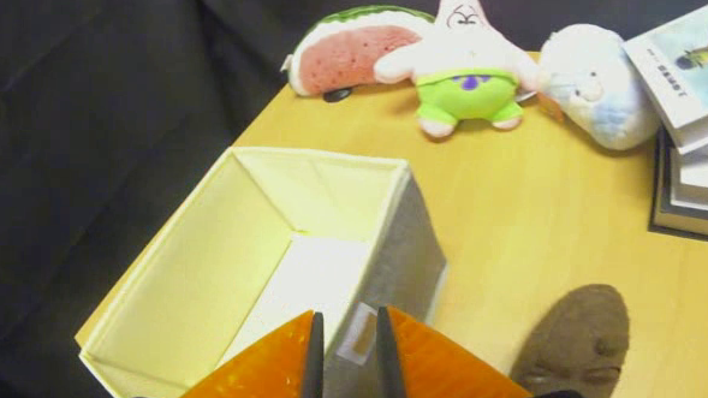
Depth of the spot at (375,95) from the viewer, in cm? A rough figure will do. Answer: 64 centimeters
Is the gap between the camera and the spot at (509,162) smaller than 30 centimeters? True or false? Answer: false
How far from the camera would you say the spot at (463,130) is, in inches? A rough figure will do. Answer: 20 inches
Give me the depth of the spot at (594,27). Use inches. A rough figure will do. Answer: 16 inches
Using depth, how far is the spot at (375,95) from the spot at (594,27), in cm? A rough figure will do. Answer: 37 centimeters
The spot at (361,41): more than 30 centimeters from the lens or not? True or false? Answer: true
